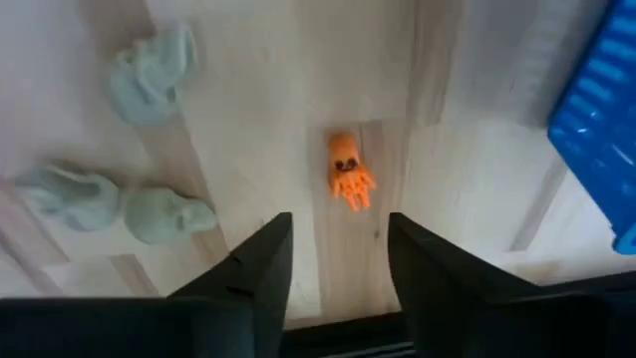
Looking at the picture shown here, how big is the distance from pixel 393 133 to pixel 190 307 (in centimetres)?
11.6

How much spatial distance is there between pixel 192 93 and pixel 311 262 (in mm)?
107

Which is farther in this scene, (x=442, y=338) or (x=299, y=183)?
(x=299, y=183)

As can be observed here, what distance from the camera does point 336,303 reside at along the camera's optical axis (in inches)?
8.00

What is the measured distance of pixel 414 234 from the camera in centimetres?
8.9

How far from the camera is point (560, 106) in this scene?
5.25 inches

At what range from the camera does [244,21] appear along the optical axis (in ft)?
0.339

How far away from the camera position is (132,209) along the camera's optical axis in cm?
12.8

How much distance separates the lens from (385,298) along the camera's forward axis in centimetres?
20.9

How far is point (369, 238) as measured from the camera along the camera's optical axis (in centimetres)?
17.3

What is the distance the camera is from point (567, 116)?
128mm

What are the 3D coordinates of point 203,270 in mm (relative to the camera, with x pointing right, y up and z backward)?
(-59, -48, -168)

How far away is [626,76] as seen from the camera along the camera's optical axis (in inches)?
4.18

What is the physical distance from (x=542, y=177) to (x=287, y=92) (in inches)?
5.45

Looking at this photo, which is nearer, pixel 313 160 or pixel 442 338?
pixel 442 338

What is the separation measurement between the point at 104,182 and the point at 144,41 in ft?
0.188

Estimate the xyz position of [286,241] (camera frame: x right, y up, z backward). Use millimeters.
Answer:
(-8, -17, -86)

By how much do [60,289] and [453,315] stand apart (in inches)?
7.28

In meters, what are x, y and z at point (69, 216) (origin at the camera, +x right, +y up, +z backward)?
(-0.090, -0.014, -0.115)

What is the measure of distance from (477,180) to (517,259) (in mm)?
84

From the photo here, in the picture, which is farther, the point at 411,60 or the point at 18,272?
the point at 18,272

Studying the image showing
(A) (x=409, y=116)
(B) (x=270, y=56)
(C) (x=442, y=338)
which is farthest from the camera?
(A) (x=409, y=116)

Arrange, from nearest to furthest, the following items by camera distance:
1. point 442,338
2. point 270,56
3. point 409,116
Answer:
point 442,338 → point 270,56 → point 409,116
